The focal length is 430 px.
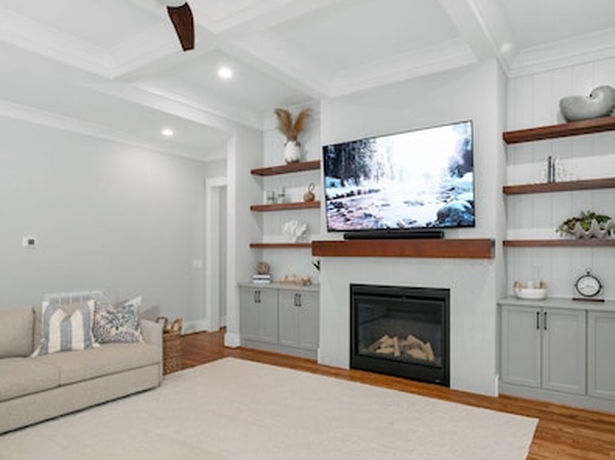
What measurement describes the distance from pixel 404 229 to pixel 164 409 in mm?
2517

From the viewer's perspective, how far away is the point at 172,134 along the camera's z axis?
224 inches

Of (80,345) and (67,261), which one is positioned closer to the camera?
(80,345)

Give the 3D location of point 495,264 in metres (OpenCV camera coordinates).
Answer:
(1.60, 0.30, 3.51)

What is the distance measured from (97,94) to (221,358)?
9.71 feet

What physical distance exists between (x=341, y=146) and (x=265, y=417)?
8.66 ft

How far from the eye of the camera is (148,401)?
3440 mm

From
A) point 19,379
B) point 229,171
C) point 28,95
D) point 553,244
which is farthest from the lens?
point 229,171

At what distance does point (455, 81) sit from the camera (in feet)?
12.5

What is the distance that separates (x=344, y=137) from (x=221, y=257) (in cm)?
322

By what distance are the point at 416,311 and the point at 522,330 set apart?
0.94m

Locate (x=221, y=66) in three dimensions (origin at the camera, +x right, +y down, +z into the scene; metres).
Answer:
(-0.77, -1.50, 4.15)

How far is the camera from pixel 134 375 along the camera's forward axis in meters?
3.55

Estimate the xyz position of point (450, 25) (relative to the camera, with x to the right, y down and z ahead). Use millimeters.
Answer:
(1130, -1583, 3406)

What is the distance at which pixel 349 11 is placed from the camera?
3.29 meters

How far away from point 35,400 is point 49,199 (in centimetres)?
271

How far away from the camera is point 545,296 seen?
11.8ft

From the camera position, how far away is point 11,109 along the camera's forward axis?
15.6ft

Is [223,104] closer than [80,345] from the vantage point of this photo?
No

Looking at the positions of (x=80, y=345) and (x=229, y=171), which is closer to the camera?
(x=80, y=345)

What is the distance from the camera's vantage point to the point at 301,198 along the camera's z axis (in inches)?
217

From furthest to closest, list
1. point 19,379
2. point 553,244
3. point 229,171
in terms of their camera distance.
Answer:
point 229,171 > point 553,244 > point 19,379

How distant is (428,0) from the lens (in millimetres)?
3081
